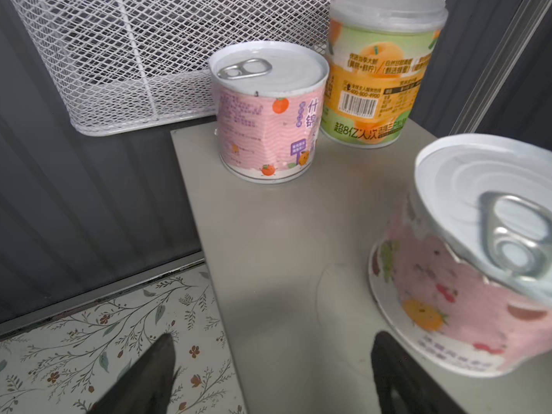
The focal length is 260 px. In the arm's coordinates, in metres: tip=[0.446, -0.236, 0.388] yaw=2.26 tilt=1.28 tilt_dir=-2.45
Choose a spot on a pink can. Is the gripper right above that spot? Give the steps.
Pink can: at (269, 78)
Going straight down, the gripper lands at: (270, 369)
Error right in the image ≈ 0.000 m
Error up in the image ≈ 0.123 m
Image right, in the arm's axes = (cos(yaw), sin(yaw)) = (cos(2.26), sin(2.26)) = (-0.636, 0.772)
Image up, in the arm's axes = (-sin(yaw), cos(yaw)) = (-0.772, -0.636)
Move = error right · image right + error up · image up = 0.000 · (-0.636, 0.772) + 0.123 · (-0.772, -0.636) = (-0.095, -0.078) m
Target = tip + move = (0.446, -0.236) + (-0.095, -0.078) = (0.351, -0.314) m
Distance to move = √((-0.095)² + (-0.078)²) = 0.123 m
Lined up (within 0.02 m)? 0.123 ≥ 0.02, so no
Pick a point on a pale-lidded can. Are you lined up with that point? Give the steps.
Pale-lidded can: at (387, 21)
Going straight down, the gripper lands at: (270, 369)
Error right in the image ≈ 0.071 m
Error up in the image ≈ 0.145 m
Image right, in the arm's axes = (cos(yaw), sin(yaw)) = (cos(2.26), sin(2.26)) = (-0.636, 0.772)
Image up, in the arm's axes = (-sin(yaw), cos(yaw)) = (-0.772, -0.636)
Move = error right · image right + error up · image up = 0.071 · (-0.636, 0.772) + 0.145 · (-0.772, -0.636) = (-0.157, -0.037) m
Target = tip + move = (0.446, -0.236) + (-0.157, -0.037) = (0.289, -0.273) m
Distance to move = √((-0.157)² + (-0.037)²) = 0.161 m
Lined up (within 0.02 m)? 0.161 ≥ 0.02, so no
